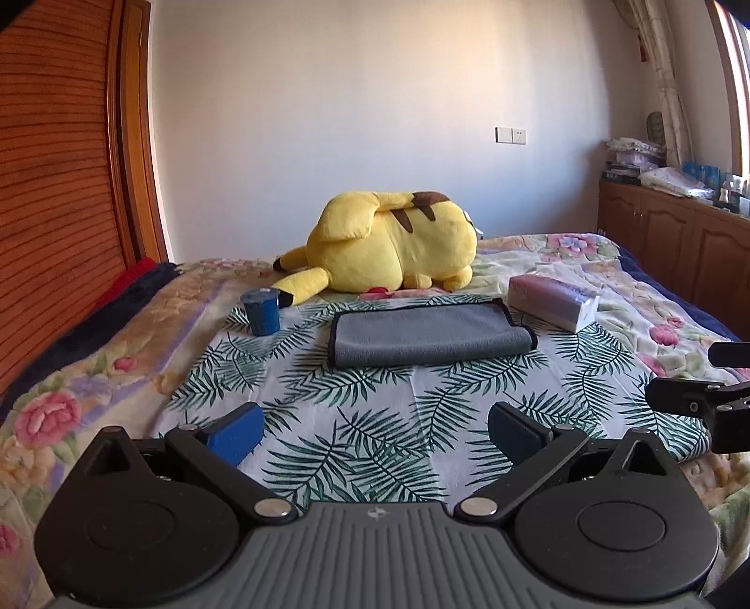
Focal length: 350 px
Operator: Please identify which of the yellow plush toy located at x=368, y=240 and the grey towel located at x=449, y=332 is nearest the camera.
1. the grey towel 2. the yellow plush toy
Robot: 1
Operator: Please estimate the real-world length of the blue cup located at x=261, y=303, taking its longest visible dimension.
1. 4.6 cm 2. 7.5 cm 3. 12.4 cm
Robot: 2
